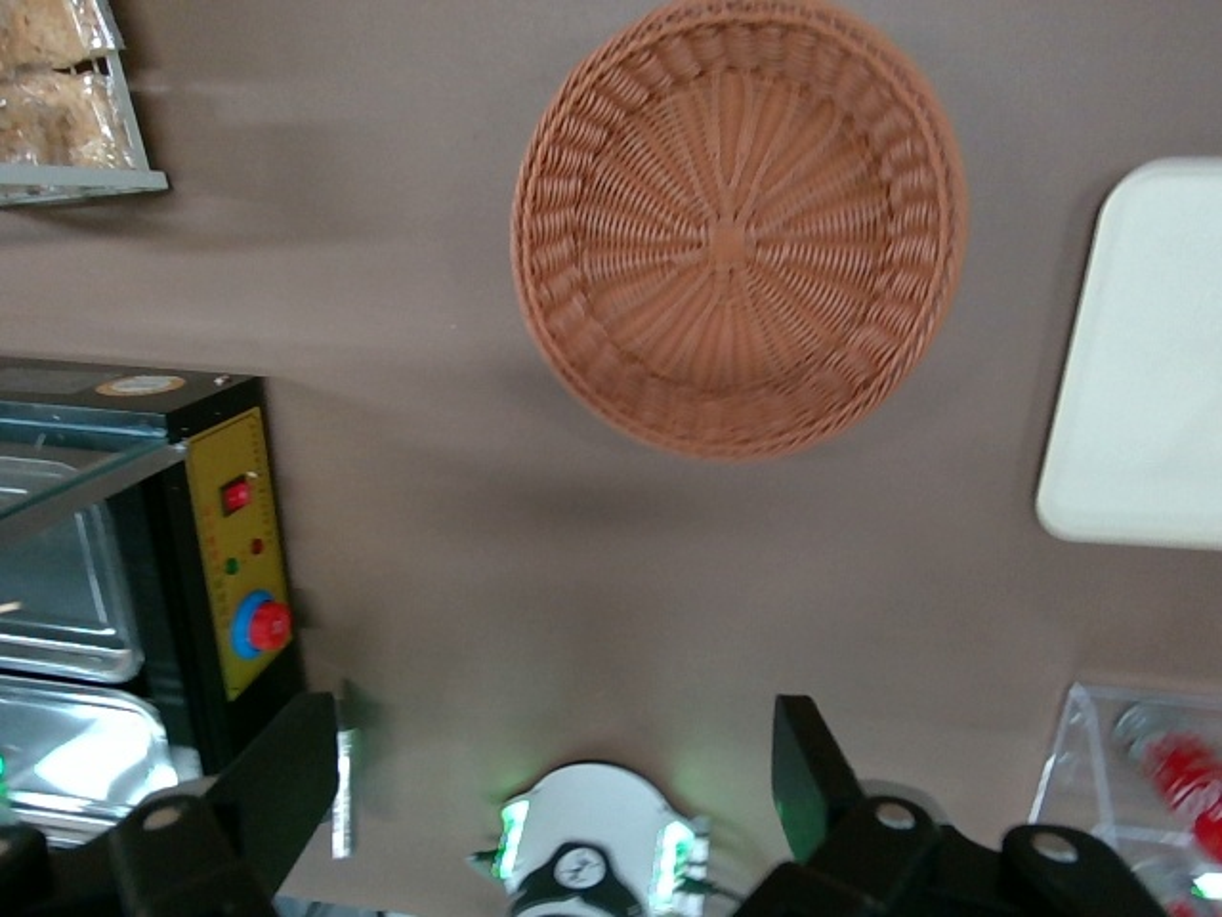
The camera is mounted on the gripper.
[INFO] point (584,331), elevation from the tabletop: 1.0 inches
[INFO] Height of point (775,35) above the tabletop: 1.7 inches
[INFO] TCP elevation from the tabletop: 17.0 inches
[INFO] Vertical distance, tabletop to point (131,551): 5.3 inches
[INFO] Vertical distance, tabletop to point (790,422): 1.6 inches
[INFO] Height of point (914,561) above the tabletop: 0.0 inches
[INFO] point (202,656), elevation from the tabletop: 5.0 inches
